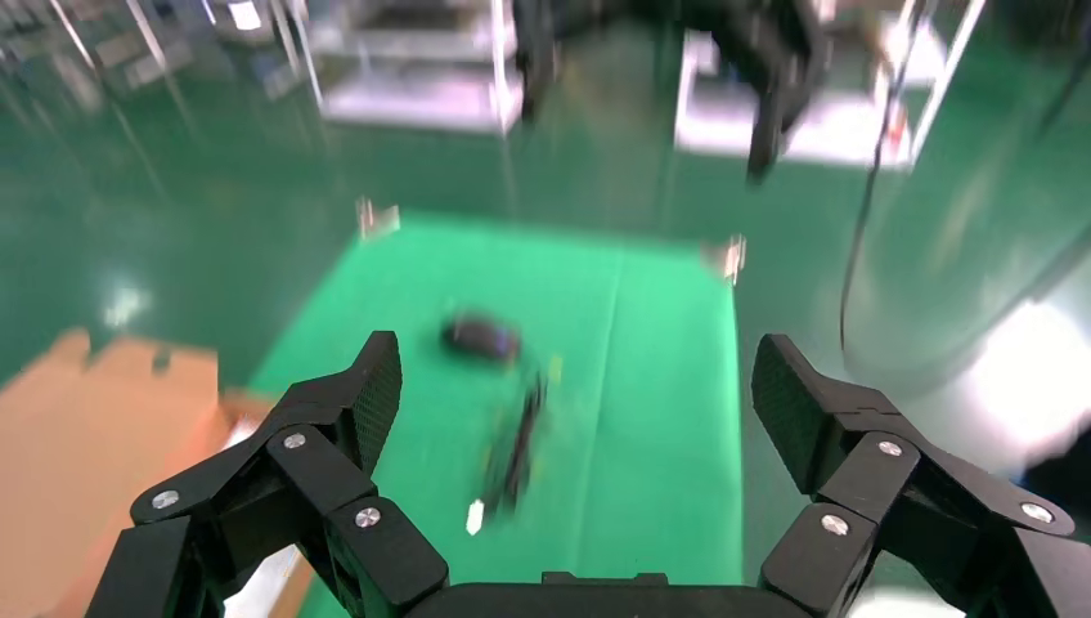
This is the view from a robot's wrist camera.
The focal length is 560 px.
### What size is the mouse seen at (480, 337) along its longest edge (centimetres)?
9cm

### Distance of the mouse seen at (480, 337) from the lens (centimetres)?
60cm

